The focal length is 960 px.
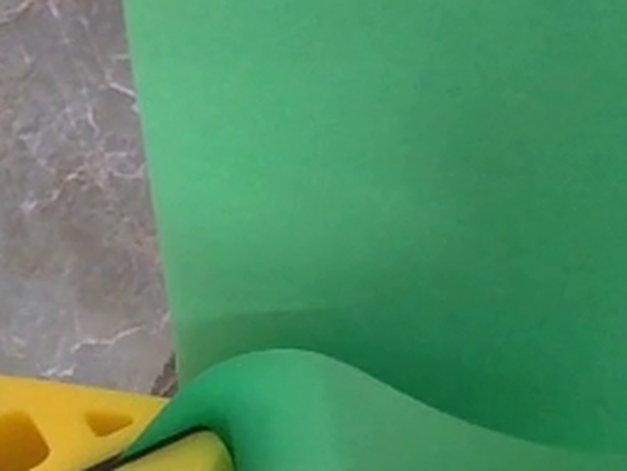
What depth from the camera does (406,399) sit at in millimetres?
115

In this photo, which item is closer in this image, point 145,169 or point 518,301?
point 518,301

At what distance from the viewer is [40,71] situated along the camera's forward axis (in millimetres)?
153

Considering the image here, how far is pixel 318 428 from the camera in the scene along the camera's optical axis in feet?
0.407

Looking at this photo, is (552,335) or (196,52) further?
(196,52)

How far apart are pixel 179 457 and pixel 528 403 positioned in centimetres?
4.5

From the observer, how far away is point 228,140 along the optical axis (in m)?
0.127

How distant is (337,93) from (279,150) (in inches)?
0.48

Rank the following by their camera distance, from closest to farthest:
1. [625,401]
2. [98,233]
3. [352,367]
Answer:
[625,401] → [352,367] → [98,233]

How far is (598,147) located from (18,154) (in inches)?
4.11

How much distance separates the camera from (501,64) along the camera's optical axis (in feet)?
0.327

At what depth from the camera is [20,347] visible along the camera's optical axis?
18.0cm

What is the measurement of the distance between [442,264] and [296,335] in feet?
0.086

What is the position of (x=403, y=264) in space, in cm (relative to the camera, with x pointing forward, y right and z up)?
(11.3, 1.0, -0.3)

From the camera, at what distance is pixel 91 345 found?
0.533 ft

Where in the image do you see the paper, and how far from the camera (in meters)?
[542,35], 0.096 meters

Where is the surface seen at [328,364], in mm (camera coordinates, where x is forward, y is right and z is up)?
(119, 2, -16)

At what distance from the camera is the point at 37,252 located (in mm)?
167
